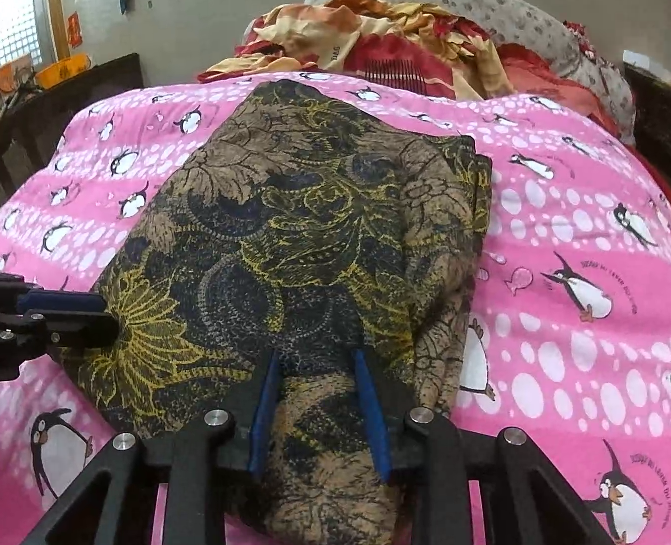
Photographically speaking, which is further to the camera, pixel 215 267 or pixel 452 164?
pixel 452 164

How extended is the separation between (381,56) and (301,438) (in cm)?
76.5

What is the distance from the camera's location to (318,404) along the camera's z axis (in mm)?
94

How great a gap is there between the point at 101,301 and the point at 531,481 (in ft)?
0.633

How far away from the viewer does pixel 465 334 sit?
5.24 inches

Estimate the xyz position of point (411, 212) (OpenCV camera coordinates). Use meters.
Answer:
(0.041, -0.032, 0.162)

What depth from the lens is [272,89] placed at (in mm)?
249

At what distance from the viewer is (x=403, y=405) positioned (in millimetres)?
81

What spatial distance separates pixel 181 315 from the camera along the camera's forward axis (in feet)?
0.409

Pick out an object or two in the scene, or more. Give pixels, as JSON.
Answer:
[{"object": "dark table", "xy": [56, 95]}]

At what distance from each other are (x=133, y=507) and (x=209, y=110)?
0.383 m

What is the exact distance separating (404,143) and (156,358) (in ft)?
0.664

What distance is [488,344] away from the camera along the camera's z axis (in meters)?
0.145

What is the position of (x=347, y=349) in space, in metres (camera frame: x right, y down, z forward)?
(0.004, 0.028, 0.112)

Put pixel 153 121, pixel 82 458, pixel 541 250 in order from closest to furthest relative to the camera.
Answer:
pixel 82 458
pixel 541 250
pixel 153 121

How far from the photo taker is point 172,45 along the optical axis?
1.115 meters

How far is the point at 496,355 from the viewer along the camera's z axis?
5.51 inches

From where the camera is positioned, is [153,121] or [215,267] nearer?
[215,267]
